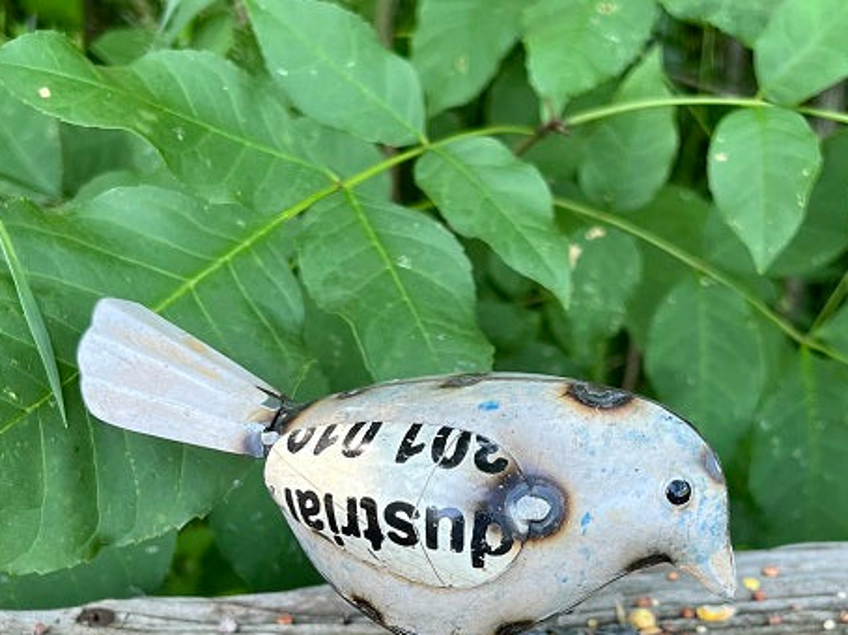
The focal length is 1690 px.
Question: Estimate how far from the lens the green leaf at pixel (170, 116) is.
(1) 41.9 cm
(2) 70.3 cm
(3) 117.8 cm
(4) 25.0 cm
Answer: (1) 41.9 cm

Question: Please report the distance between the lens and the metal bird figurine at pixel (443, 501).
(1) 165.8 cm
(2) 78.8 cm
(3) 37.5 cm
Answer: (3) 37.5 cm

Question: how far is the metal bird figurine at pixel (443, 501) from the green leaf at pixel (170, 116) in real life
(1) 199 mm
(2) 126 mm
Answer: (2) 126 mm

